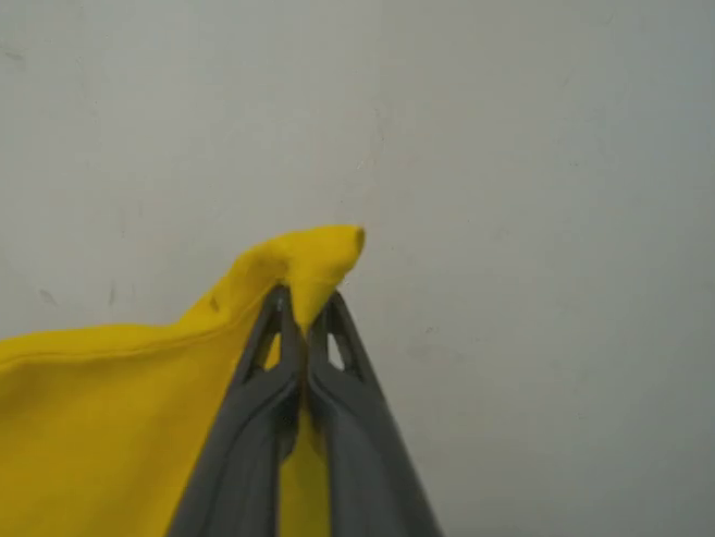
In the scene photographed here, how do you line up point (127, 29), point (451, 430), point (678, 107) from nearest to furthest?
1. point (127, 29)
2. point (678, 107)
3. point (451, 430)

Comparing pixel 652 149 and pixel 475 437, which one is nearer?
pixel 652 149

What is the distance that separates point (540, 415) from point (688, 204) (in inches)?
9.92

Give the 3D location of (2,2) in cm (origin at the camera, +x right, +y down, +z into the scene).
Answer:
(-27.1, -20.3, 36.8)

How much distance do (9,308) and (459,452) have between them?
485 millimetres

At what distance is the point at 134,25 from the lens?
0.38m

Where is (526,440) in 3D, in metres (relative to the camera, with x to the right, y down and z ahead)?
(0.178, 0.183, 0.602)

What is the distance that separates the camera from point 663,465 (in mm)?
632

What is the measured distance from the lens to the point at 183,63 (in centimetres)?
39.7

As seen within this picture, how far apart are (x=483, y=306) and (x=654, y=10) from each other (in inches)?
10.89

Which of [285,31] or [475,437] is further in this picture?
[475,437]

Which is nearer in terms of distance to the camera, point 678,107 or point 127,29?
point 127,29

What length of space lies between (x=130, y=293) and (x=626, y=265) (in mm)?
455

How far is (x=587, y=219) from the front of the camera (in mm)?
481

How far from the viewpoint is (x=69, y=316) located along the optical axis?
1.612ft

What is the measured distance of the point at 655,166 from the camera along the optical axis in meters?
0.46

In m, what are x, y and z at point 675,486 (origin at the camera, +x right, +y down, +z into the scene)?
(0.358, 0.246, 0.648)

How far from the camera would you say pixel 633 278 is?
0.51 meters

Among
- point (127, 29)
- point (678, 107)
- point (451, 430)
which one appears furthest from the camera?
point (451, 430)

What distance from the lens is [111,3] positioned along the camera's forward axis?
375mm

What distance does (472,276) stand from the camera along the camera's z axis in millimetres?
500

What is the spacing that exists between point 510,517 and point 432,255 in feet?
1.20

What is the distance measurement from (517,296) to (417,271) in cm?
9.8
